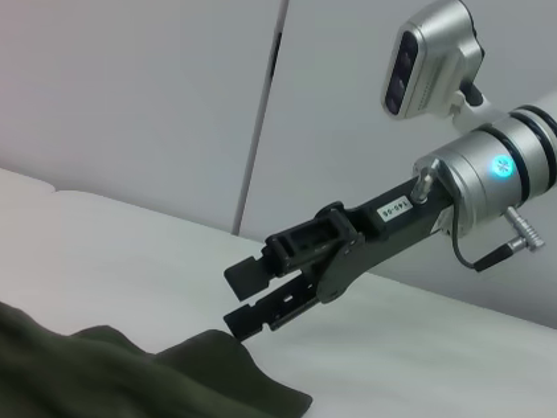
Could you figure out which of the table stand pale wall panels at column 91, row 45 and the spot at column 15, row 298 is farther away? Probably the table stand pale wall panels at column 91, row 45.
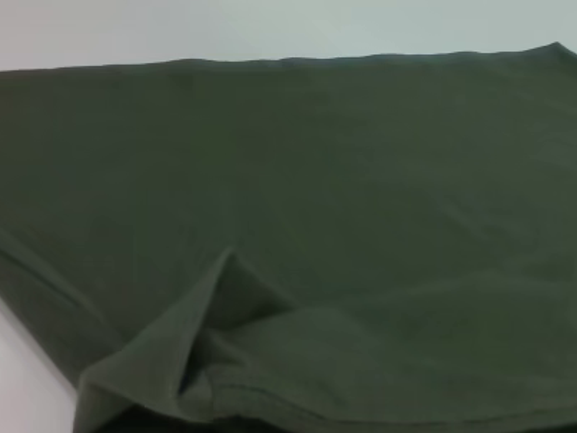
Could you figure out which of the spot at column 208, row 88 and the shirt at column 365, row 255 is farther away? Probably the spot at column 208, row 88.
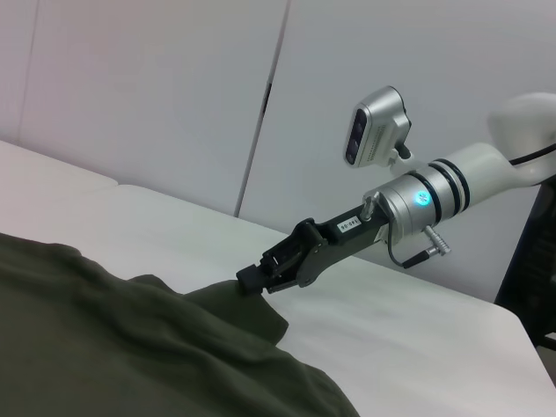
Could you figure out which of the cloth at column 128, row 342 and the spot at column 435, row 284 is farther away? Probably the spot at column 435, row 284.
